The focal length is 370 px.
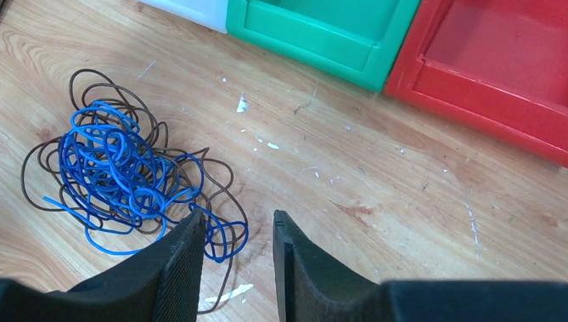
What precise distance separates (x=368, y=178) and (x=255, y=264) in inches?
3.73

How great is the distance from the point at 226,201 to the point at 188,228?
5.55 inches

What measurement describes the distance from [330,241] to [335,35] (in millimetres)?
132

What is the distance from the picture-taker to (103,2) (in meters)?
0.334

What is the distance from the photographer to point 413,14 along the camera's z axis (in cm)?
21.0

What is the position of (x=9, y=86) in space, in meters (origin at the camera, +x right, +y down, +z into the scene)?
(-0.255, -0.070, 0.319)

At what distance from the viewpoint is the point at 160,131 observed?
28.2 cm

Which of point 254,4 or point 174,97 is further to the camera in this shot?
point 174,97

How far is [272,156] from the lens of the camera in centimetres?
26.4

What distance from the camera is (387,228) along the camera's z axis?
239 millimetres

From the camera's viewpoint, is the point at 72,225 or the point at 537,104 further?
the point at 72,225

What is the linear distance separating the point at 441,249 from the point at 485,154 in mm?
69

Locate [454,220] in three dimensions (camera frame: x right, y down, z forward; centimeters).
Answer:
(10.6, 3.7, 23.6)

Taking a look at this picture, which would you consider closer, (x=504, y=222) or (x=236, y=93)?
(x=504, y=222)

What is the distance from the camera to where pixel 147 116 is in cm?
28.9

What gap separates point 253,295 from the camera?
0.235 metres

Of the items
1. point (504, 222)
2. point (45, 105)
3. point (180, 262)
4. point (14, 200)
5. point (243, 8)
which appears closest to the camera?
point (180, 262)

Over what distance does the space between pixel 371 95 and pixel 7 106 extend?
316 millimetres

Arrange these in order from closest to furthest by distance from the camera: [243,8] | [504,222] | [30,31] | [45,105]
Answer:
1. [504,222]
2. [243,8]
3. [45,105]
4. [30,31]

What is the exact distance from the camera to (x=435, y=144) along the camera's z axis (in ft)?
0.827

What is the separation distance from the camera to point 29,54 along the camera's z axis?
327 millimetres

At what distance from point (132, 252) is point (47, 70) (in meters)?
0.194

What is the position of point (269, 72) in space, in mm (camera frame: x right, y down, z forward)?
(-12, -68, 286)
